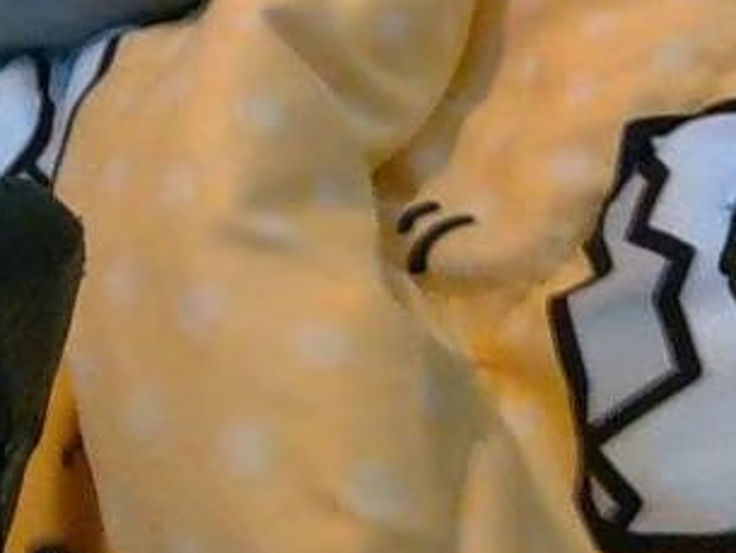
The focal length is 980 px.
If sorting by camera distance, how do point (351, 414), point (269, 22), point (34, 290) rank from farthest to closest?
point (269, 22) → point (351, 414) → point (34, 290)

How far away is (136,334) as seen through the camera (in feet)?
0.63

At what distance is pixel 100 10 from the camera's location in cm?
29.2

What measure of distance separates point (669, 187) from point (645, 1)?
0.06m

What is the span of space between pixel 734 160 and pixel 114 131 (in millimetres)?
143

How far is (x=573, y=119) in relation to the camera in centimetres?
24.9

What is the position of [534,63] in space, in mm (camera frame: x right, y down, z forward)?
(46, -59, 269)

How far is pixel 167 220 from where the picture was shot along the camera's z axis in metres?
0.20

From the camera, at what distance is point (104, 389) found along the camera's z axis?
196mm

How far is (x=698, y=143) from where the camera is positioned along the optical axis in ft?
0.75

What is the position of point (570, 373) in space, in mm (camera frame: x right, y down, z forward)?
(43, 20, 215)

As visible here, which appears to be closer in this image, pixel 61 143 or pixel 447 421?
pixel 447 421

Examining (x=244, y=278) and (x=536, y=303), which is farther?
(x=536, y=303)

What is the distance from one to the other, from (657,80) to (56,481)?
17.3 centimetres

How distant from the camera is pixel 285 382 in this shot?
0.18m

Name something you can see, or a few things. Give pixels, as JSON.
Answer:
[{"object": "blanket", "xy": [382, 191]}]

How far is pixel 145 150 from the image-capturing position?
8.32 inches
